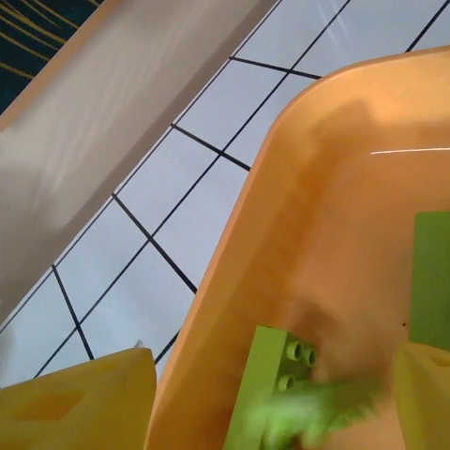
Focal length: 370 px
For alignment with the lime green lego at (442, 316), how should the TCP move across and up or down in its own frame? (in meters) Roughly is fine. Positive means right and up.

0.07, -0.03

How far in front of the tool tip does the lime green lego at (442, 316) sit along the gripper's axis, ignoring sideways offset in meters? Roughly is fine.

0.05

